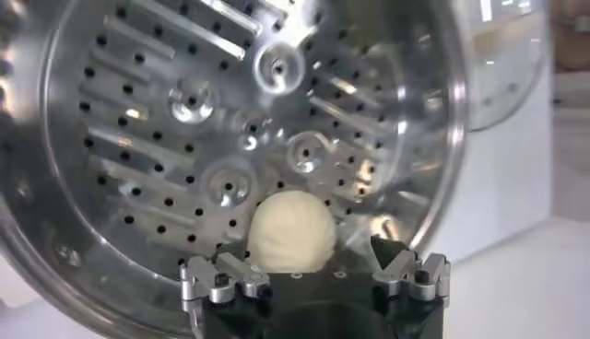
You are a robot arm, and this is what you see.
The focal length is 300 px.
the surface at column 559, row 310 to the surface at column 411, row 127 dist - 396 millimetres.
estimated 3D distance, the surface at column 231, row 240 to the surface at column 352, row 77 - 176 millimetres.
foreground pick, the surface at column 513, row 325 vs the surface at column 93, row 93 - The surface at column 93, row 93.
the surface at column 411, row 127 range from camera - 275 millimetres.
